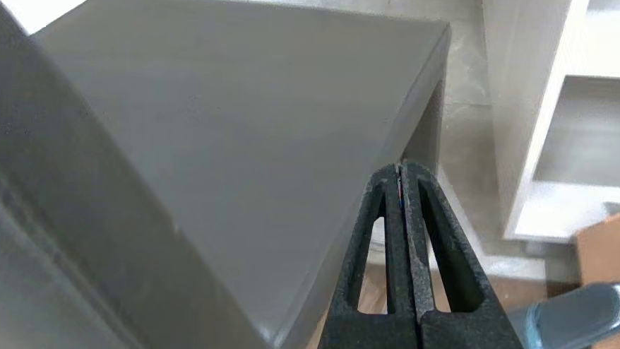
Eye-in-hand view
- distance from camera to the surface at (538, 343) (centimeters): 60.8
- d(the surface at (476, 166), the slipper at (575, 320)) (centimeters): 52.3
- deeper object, the surface at (476, 166) vs the slipper at (575, 320): surface at (476, 166)
